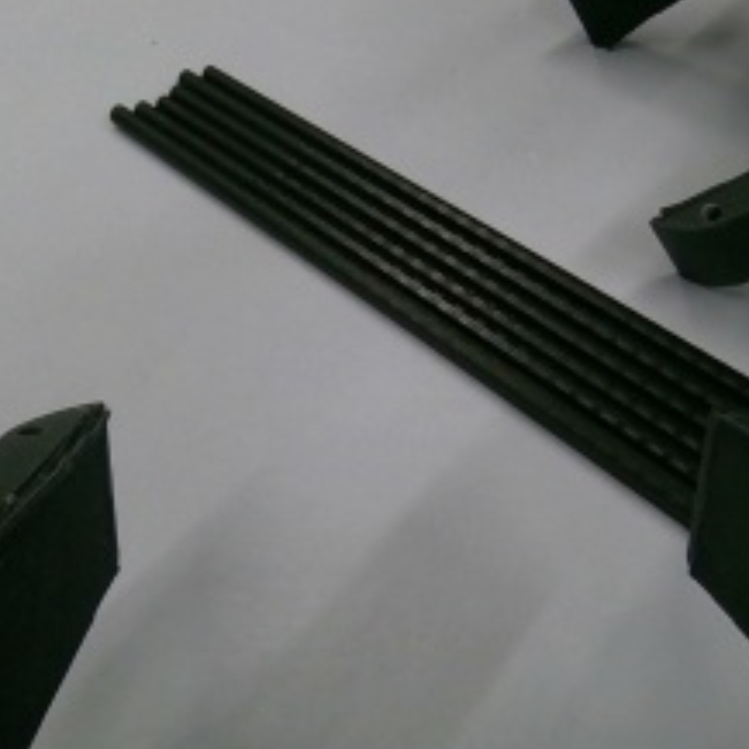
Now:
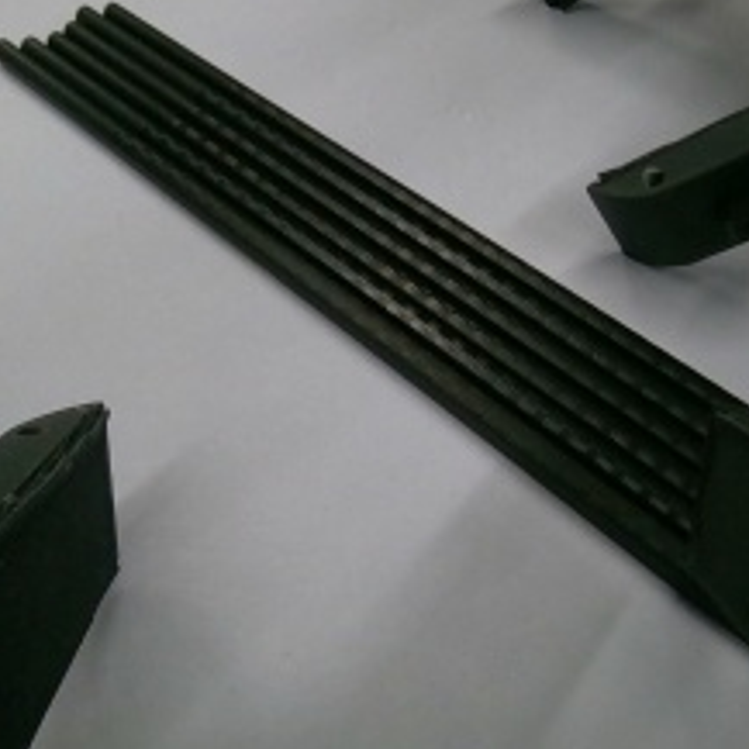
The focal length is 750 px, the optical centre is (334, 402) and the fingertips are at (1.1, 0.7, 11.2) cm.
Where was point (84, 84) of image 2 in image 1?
[192, 142]
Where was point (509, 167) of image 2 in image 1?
[572, 200]
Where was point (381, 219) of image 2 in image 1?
[465, 253]
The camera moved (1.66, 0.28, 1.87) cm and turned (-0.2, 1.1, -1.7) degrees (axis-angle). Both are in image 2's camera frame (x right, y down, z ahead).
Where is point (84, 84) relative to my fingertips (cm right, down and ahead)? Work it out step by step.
In image 1: (192, 142)
Lens distortion: small
Without the rotation = (192, 142) rotated by (0.2, -1.1, 1.7) degrees = (185, 134)
Parallax in x = 185 − 84 = 101 px
Pixels from centre = 185 − 334 = -149 px
Depth = (focal length × move right − pixels from centre × move ahead) ÷ parallax = (750 × 1.66 − (-149) × 1.87) ÷ 101 = (1245 − (-278.63)) ÷ 101 = 1523.63 ÷ 101 = 15.1 cm
Right of the camera = (x − centre x) × depth ÷ focal length = (84 − 334) × 15.1 ÷ 750 = -5.0 cm
Down from the camera = (y − centre y) × depth ÷ focal length = (84 − 402) × 15.1 ÷ 750 = -6.4 cm
Offset = (right, down, depth) − fingertips = (-5.0, -6.4, 15.1) − (1.1, 0.7, 11.2) = (-6.1, -7.1, 3.9) cm
Is that point where the fingertips would close? no
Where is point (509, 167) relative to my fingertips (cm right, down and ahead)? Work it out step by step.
In image 1: (572, 200)
Lens distortion: small
Without the rotation = (572, 200) rotated by (0.2, -1.1, 1.7) degrees = (562, 205)
Parallax in x = 562 − 509 = 53 px
Pixels from centre = 562 − 334 = 228 px
Depth = (focal length × move right − pixels from centre × move ahead) ÷ parallax = (750 × 1.66 − 228 × 1.87) ÷ 53 = (1245 − 426.36) ÷ 53 = 818.64 ÷ 53 = 15.4 cm
Right of the camera = (x − centre x) × depth ÷ focal length = (509 − 334) × 15.4 ÷ 750 = 3.6 cm
Down from the camera = (y − centre y) × depth ÷ focal length = (167 − 402) × 15.4 ÷ 750 = -4.8 cm
Offset = (right, down, depth) − fingertips = (3.6, -4.8, 15.4) − (1.1, 0.7, 11.2) = (2.5, -5.5, 4.2) cm
Is that point where the fingertips would close? no
